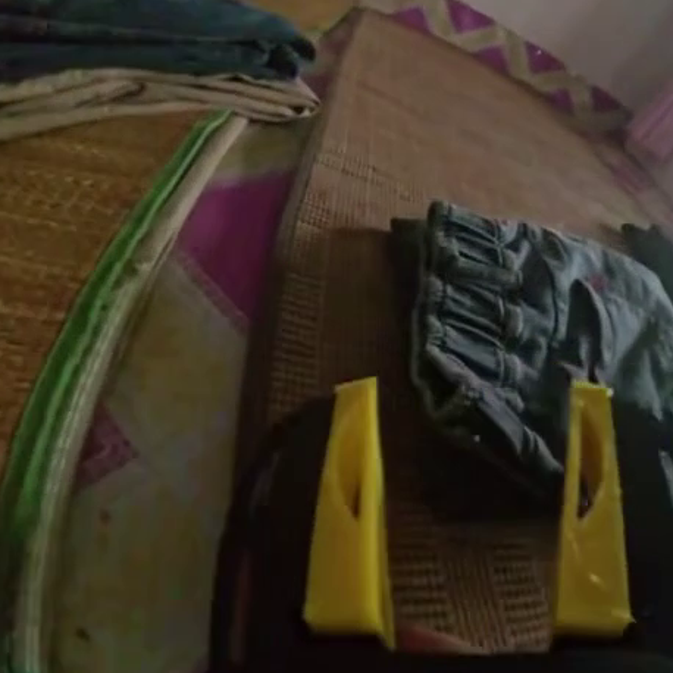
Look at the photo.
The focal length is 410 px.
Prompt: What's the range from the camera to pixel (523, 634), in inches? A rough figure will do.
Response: From where the picture was taken, pixel (523, 634) is about 7 inches away.

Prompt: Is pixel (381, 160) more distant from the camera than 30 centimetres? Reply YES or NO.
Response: YES

